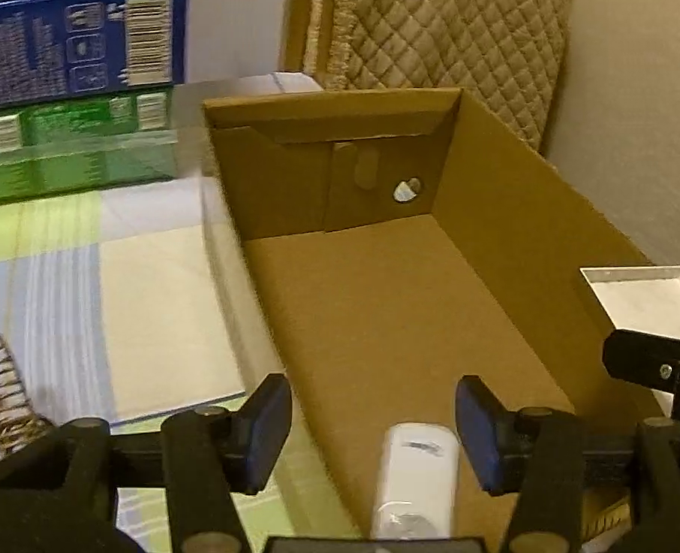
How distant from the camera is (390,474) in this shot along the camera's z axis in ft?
0.997

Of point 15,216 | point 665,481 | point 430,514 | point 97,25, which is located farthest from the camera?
point 15,216

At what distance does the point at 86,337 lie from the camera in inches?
14.36

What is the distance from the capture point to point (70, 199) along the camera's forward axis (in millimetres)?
470

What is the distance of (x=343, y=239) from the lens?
1.543 feet

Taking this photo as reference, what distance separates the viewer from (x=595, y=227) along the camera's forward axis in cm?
31.9

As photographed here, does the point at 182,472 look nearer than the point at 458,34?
Yes

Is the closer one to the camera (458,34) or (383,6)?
(383,6)

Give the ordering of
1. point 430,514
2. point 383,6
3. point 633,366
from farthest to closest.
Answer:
1. point 383,6
2. point 430,514
3. point 633,366

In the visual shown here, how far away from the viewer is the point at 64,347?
35.6 cm

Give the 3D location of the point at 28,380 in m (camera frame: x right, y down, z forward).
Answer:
(-0.210, 0.071, 0.331)

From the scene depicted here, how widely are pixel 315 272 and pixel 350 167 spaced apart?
87mm

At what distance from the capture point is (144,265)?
423 millimetres

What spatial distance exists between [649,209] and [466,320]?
0.562 metres

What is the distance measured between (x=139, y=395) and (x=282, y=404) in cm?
24.5

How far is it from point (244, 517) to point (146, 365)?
0.409 feet

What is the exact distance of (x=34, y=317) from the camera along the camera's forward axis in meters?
0.368

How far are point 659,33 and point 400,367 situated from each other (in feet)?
2.243

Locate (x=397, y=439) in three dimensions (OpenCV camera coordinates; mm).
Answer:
(33, 96, 321)

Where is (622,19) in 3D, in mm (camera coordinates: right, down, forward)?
(444, -405, 740)

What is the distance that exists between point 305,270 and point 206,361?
0.113 m

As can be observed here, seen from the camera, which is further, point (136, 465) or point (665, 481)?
point (136, 465)

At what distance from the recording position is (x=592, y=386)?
0.344m
